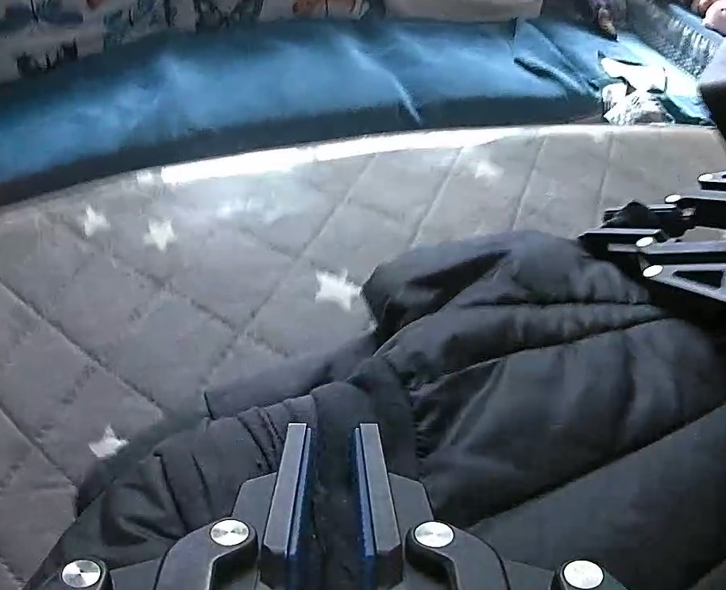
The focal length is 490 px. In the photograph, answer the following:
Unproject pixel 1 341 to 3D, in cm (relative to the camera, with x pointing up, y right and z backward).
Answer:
(-3.1, -23.9, -25.9)

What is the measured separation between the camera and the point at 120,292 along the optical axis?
0.964 feet

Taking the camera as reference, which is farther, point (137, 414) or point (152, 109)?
point (152, 109)

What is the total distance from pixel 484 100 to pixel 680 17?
1.27 metres

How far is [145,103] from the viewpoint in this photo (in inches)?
46.50

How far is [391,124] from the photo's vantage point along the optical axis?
4.206 feet

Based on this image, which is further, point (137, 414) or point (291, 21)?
point (291, 21)

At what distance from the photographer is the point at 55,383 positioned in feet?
0.81

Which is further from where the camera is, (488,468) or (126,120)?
(126,120)

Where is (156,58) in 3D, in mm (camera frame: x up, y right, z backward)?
(774, -660, -1351)

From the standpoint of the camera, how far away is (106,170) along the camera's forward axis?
1068 mm

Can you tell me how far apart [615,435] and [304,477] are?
0.472ft

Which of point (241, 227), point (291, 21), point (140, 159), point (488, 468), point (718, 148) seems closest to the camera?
point (488, 468)

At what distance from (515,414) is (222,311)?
0.624 ft

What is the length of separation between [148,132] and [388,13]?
1094 millimetres

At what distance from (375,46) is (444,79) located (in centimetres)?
28.9

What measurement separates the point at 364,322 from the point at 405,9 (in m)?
1.78

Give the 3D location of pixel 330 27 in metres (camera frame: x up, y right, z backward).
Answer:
(0.945, -0.102, -1.542)

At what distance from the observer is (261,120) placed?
3.810ft

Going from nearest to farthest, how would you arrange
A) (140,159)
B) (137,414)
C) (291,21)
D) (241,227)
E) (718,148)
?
1. (137,414)
2. (241,227)
3. (718,148)
4. (140,159)
5. (291,21)

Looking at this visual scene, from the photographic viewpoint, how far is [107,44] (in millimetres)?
1428

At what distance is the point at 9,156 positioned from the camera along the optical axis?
1.02m

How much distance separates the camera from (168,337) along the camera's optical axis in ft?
0.91
